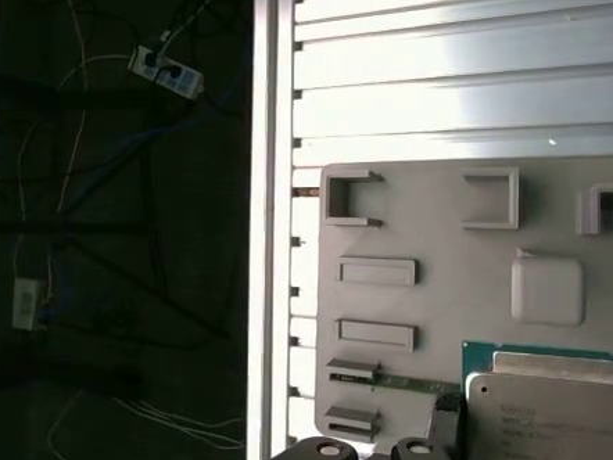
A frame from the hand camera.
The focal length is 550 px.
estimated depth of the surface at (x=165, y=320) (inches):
52.8
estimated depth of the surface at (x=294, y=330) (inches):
15.1
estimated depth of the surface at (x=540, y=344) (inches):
12.9
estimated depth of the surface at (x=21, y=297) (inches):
59.4
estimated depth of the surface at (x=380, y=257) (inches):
13.8
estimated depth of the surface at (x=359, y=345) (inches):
13.8
